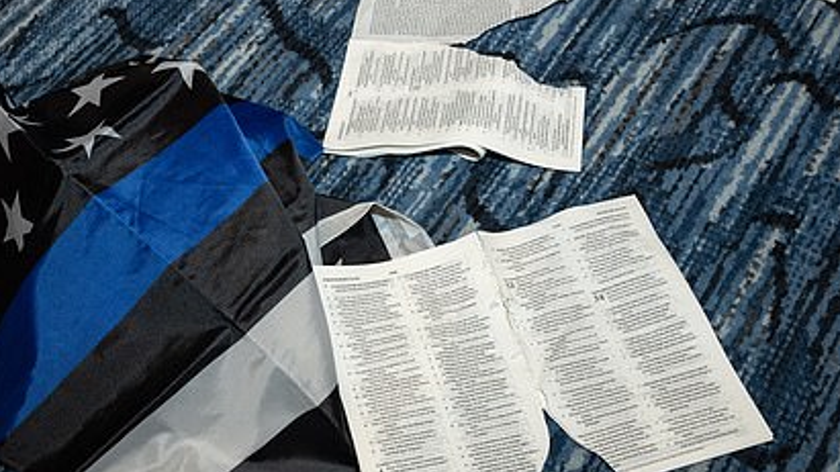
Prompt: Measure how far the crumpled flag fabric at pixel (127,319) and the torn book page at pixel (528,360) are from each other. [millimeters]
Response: 292 millimeters

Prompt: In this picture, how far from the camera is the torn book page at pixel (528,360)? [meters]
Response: 1.257 meters

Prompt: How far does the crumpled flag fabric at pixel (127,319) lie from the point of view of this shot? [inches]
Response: 47.9 inches

